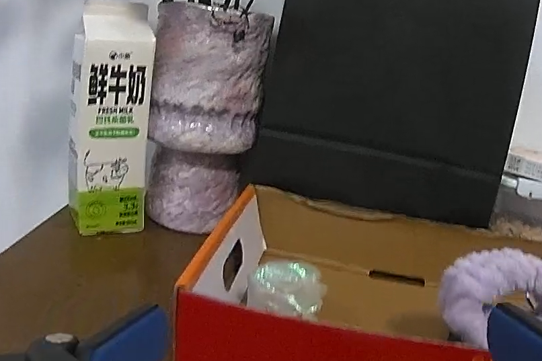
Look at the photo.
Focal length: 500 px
If the camera had to dodge the black bag near (396,70), which way should it dodge, right or left?
=> left
Compared with the vase near (209,50), is the black bag near (396,70) the object that calls for a narrower grip from the robot hand?
=> no
If I'm setting the vase near (209,50) down, will it need more room than the black bag near (396,70)?
=> no
